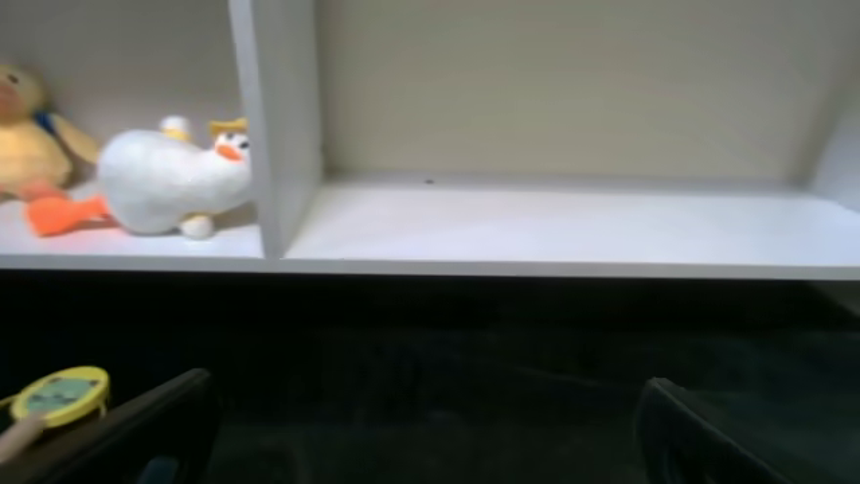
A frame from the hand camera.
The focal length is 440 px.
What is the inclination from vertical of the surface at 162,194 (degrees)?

6 degrees.

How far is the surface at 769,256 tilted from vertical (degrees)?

90 degrees.

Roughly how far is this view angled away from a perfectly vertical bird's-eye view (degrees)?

62 degrees.

